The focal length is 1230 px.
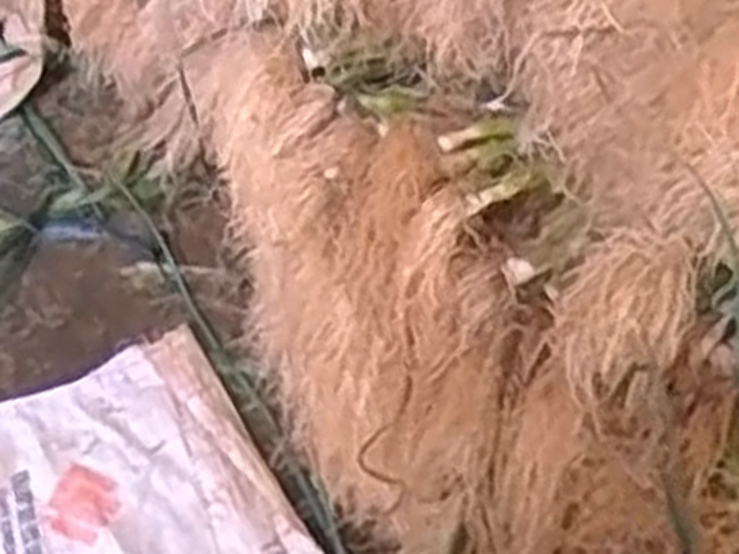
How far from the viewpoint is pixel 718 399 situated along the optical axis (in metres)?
0.66

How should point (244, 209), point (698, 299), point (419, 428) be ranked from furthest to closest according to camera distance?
1. point (244, 209)
2. point (419, 428)
3. point (698, 299)

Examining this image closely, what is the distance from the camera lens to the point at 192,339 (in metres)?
1.10

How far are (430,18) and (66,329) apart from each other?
1.555 ft

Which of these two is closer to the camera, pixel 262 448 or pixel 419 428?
pixel 419 428

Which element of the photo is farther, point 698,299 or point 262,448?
point 262,448

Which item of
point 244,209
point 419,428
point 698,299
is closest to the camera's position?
point 698,299

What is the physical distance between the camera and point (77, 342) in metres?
1.12

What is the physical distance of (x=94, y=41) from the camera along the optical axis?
49.87 inches

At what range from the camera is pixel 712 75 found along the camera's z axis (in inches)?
24.67

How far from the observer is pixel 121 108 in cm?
130.1

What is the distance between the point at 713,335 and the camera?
2.243 ft

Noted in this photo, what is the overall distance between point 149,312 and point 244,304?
8.8 cm

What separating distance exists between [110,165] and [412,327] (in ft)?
1.99

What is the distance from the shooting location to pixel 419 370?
30.90 inches

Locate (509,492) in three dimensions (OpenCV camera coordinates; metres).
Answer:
(0.078, 0.120, 0.720)

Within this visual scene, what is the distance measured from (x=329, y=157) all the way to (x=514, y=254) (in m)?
0.21

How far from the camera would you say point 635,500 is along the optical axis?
0.66 meters

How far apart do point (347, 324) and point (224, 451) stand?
23.5 cm

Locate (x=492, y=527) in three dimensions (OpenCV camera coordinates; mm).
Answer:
(72, 145, 748)

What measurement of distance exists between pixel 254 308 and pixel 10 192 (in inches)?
13.04

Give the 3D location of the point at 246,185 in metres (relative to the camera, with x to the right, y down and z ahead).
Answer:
(-0.103, -0.076, 1.014)
